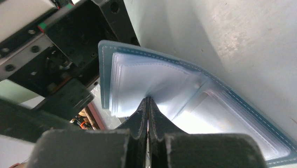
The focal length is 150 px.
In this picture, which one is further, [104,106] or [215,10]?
[104,106]

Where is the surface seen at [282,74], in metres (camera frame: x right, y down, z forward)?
(0.073, -0.005, 0.082)

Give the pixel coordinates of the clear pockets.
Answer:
(140,77)

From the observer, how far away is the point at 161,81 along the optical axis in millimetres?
132

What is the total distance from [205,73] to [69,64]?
0.403 ft

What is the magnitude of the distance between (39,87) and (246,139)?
156 mm

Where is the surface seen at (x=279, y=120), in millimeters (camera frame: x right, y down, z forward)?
(81, 23, 93)

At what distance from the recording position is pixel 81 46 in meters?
0.126

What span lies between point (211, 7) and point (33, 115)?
0.145 meters

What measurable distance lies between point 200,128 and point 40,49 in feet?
0.509

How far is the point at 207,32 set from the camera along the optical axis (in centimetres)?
10.6

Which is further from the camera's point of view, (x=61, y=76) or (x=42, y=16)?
(x=61, y=76)

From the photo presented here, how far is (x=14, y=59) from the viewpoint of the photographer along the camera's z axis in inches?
4.01

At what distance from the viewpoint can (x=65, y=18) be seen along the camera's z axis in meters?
0.105

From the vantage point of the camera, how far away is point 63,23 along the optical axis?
0.349ft

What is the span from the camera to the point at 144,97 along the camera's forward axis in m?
0.144

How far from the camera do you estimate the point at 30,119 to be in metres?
0.106
